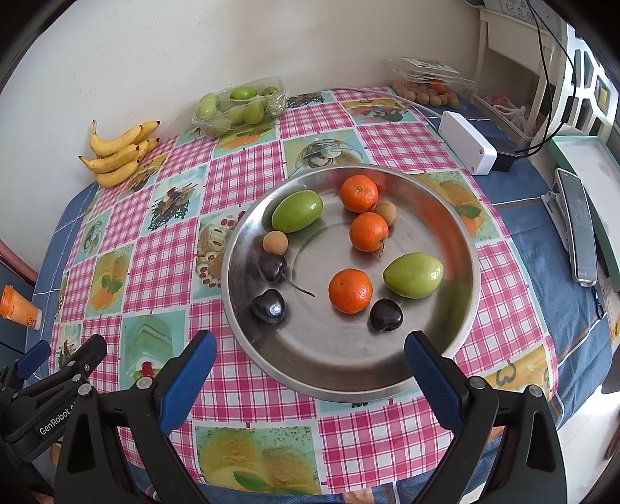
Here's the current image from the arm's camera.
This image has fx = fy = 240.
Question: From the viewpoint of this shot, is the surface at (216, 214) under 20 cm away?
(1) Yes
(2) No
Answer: 2

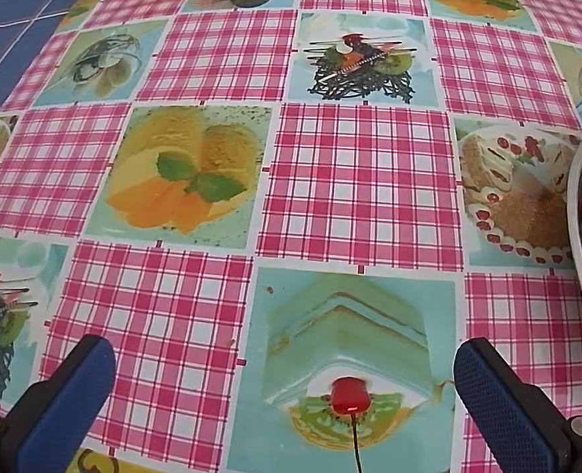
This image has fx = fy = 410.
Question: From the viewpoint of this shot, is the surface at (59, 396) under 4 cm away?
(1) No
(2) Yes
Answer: 1

